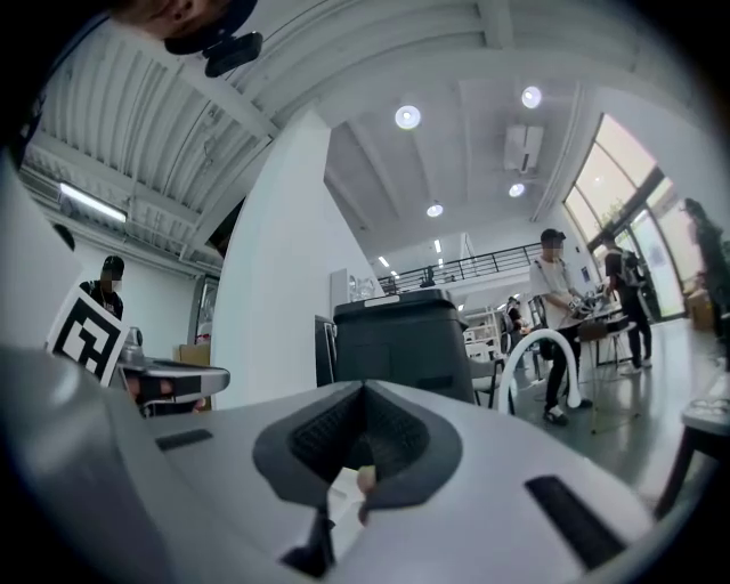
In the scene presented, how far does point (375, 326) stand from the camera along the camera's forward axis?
63.9cm

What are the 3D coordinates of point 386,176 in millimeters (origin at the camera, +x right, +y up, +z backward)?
(537, 3225, -4146)

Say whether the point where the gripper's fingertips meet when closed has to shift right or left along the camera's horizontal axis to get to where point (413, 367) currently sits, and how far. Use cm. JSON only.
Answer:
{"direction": "right", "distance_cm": 16.7}

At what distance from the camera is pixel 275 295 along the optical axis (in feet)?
1.408

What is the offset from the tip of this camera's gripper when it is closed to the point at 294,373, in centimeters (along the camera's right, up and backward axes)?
(-19.0, -16.6, -32.6)

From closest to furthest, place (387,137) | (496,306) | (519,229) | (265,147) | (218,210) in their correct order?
(265,147) → (218,210) → (387,137) → (519,229) → (496,306)

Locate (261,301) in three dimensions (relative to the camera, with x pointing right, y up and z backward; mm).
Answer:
(-258, -18, -388)

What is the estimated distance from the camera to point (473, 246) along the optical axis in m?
4.895

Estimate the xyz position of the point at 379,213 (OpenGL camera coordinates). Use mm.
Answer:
(430, 2697, -5442)

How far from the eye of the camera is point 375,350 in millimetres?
612

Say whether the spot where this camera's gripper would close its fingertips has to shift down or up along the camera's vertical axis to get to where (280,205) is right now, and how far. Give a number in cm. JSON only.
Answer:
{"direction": "up", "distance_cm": 33.7}

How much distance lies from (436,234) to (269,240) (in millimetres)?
5830

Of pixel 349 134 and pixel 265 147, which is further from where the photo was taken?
pixel 349 134

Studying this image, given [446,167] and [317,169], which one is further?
[446,167]

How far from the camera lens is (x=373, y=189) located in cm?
460.0

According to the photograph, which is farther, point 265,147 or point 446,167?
point 446,167

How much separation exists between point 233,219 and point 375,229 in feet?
15.878

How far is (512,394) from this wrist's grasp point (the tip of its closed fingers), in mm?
271

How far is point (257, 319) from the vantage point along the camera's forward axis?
14.45 inches

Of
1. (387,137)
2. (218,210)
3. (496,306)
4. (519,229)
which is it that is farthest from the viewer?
(496,306)

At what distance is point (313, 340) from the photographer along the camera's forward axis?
530mm

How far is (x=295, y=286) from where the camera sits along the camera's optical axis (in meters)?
0.504

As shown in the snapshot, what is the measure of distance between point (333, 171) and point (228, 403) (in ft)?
17.045

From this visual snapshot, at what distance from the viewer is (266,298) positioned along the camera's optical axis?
401mm

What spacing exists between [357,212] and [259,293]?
18.474 ft

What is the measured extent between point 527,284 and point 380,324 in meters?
6.044

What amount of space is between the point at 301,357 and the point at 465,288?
5.439m
